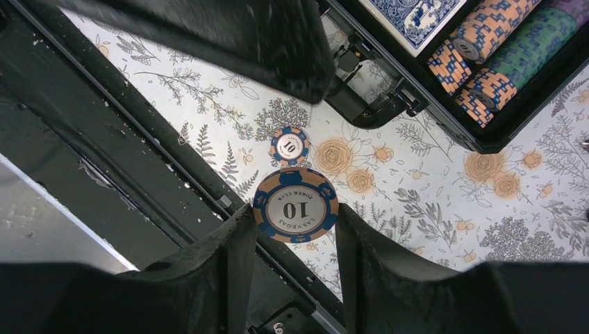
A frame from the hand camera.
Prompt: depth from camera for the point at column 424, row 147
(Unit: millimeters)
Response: 328 millimeters

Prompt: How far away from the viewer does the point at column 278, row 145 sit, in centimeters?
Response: 31.9 centimeters

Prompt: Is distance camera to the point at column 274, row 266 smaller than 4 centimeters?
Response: no

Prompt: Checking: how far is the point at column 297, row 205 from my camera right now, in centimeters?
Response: 13.6 centimeters

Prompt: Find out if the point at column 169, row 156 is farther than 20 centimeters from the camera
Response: yes

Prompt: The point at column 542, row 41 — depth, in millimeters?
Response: 258 millimeters

